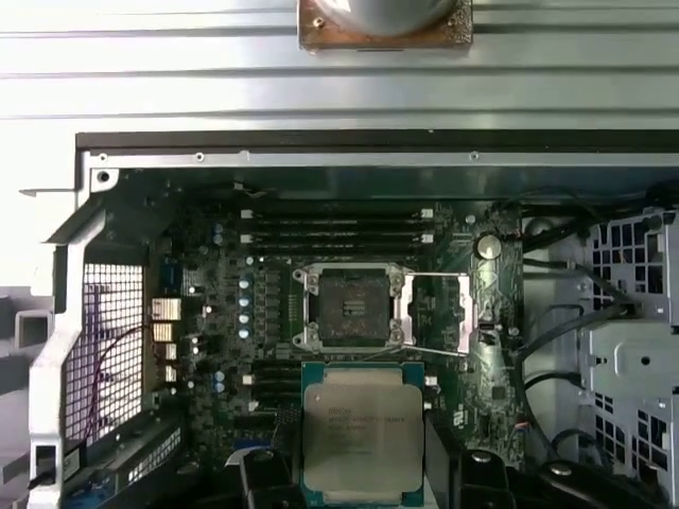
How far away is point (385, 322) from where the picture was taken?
35.1 cm

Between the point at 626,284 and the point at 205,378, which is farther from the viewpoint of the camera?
the point at 205,378

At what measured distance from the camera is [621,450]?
0.322 metres

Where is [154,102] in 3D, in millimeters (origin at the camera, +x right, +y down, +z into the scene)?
(-169, -145, 387)

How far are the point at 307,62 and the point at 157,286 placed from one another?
0.788 ft

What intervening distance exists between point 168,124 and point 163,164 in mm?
202

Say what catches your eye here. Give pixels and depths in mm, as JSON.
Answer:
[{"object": "socket", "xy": [349, 308], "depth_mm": 354}, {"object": "cpu", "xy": [363, 429], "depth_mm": 150}]

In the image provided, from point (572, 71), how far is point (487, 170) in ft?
0.807

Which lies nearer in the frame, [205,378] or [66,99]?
[205,378]

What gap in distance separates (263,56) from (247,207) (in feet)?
0.490

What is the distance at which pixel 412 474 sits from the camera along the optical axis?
0.486 ft

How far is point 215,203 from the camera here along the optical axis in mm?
358

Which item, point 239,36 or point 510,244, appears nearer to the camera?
point 510,244

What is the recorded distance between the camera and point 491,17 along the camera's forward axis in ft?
1.259

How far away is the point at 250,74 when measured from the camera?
0.386 m

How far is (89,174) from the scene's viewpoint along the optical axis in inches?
8.39

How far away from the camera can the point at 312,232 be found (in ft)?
1.170

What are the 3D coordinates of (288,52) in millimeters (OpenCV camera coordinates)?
(-46, -191, 386)
